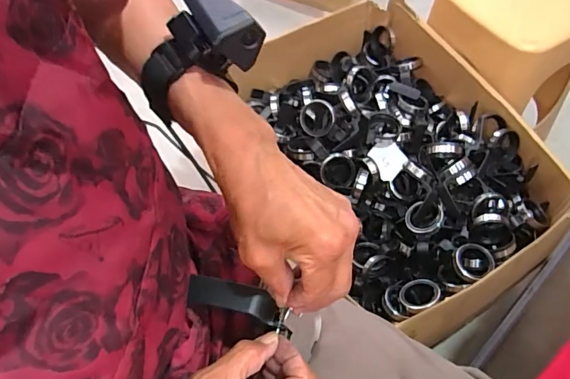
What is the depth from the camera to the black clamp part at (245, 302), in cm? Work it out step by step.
Edge pixels: (188, 284), (287, 316)
Real size parallel to the image plane ≈ 8.0 cm
Apparent size = sqrt((287 - 188)^2 + (316 - 284)^2) = 104 px
Focal length ≈ 450 px
Depth = focal length * real size / apparent size = 450 * 8.0 / 104 = 34.6 cm
